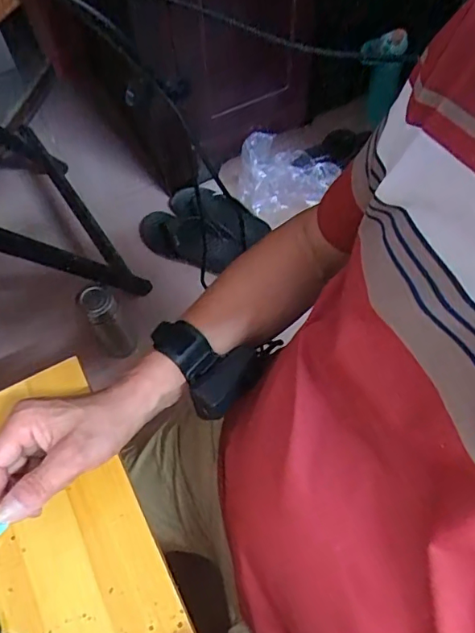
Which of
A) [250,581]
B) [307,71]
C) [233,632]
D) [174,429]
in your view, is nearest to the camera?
[250,581]

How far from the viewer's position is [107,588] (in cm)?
39.6

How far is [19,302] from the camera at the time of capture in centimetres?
109.9

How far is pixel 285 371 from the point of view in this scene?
37.5 cm

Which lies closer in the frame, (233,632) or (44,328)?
(233,632)

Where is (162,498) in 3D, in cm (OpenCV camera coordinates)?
(-8.5, 20.6, 56.9)

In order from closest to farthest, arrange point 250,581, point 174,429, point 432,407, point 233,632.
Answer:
point 432,407
point 250,581
point 233,632
point 174,429

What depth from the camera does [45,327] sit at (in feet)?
3.60

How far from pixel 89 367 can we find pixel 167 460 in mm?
519

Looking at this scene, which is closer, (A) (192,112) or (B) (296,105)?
(A) (192,112)

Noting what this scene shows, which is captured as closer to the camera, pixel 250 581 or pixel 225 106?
pixel 250 581

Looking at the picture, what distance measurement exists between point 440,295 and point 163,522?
436 mm

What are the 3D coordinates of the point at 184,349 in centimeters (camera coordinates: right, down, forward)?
(-4.5, 2.9, 43.4)

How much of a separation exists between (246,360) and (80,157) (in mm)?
1002

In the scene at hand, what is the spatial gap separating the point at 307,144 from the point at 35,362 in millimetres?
829

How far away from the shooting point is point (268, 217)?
1226 mm

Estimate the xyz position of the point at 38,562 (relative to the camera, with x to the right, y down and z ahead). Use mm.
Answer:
(-160, 198, 406)

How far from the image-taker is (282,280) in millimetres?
473

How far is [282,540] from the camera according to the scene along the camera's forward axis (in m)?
0.34

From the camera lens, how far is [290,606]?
349 mm

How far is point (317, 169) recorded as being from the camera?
1.25 meters

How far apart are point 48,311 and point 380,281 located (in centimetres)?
95.0

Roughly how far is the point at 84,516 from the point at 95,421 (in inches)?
3.64
